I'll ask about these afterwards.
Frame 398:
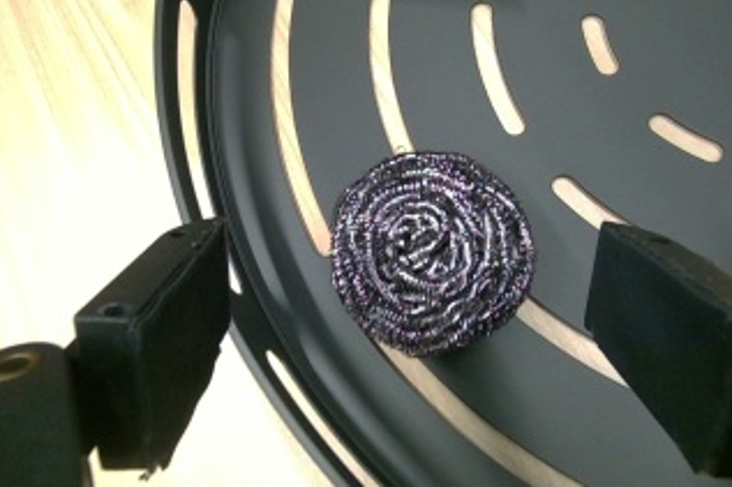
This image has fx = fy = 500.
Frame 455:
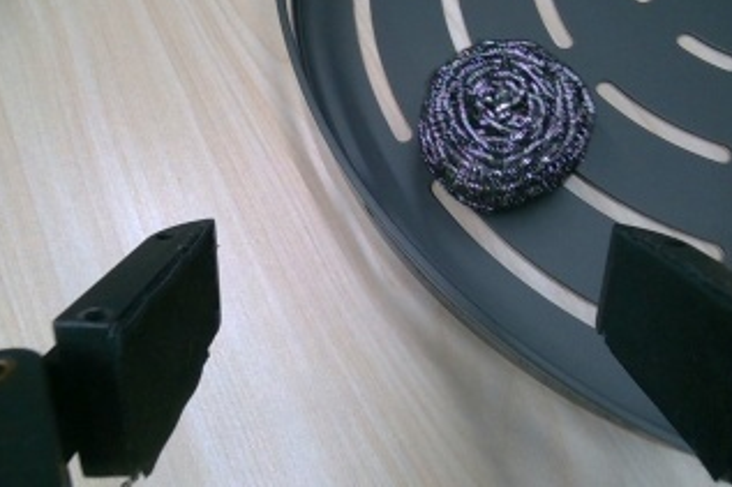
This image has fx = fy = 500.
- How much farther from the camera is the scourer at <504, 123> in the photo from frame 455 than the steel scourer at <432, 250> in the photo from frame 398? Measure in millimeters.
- 30 mm
